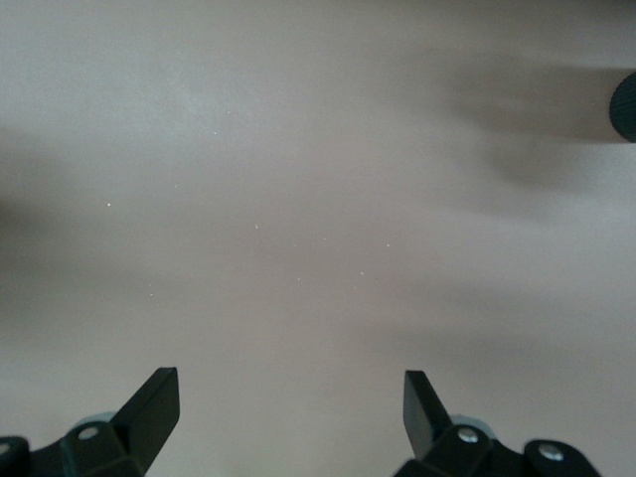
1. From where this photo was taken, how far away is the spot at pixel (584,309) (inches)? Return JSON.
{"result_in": 22.0}
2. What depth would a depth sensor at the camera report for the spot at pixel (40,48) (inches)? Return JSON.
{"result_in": 21.1}
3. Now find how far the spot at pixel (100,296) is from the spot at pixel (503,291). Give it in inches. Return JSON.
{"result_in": 23.9}
